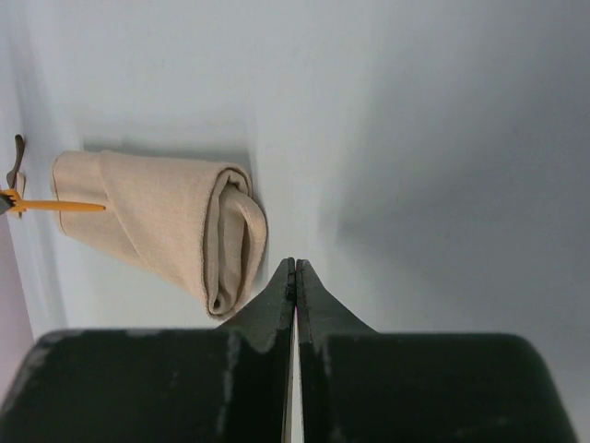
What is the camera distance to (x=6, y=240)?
691 millimetres

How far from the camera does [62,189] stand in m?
0.329

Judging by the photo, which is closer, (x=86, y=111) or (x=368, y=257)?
(x=368, y=257)

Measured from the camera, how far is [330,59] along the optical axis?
0.518 ft

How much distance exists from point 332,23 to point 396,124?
0.054 m

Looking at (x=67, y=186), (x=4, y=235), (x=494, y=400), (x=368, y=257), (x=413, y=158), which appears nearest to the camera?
(x=494, y=400)

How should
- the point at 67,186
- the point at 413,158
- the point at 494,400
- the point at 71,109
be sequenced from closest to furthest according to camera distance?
the point at 494,400 → the point at 413,158 → the point at 67,186 → the point at 71,109

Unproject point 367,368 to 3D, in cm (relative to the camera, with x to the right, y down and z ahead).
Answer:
(0.6, 1.3, 3.0)

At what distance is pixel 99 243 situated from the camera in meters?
0.299

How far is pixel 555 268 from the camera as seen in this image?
117 mm

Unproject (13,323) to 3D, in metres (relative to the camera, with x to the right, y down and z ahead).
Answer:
(-0.597, 0.225, 0.739)

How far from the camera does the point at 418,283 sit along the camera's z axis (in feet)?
0.489

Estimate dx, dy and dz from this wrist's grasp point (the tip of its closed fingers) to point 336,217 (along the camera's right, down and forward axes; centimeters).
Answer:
(2.0, -1.7, 2.0)

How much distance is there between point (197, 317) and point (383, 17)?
243 millimetres

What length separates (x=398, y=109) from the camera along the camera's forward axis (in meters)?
0.141

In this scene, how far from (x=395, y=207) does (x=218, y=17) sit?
0.149 m

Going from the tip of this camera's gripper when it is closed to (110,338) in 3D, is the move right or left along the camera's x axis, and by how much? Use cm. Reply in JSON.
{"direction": "left", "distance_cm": 1.6}

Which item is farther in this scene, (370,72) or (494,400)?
(370,72)

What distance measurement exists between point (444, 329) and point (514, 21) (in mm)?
113

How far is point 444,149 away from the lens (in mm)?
133

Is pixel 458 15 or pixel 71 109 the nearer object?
pixel 458 15

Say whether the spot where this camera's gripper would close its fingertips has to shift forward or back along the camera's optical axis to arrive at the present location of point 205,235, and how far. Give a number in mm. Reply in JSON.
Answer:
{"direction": "forward", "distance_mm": 31}

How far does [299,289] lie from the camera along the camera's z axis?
10.7cm

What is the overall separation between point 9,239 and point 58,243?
32.7cm

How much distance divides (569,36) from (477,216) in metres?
0.061

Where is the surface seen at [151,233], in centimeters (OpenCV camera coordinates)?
(-9.4, 1.1, 23.0)

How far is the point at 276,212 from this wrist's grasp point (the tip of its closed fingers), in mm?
48
